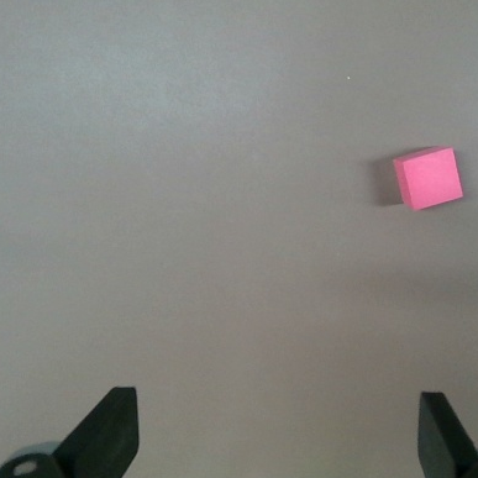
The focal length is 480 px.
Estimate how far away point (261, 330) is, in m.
0.65
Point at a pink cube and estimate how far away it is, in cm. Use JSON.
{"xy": [426, 173], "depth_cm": 54.9}
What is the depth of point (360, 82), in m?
0.58
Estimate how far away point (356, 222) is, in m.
0.62
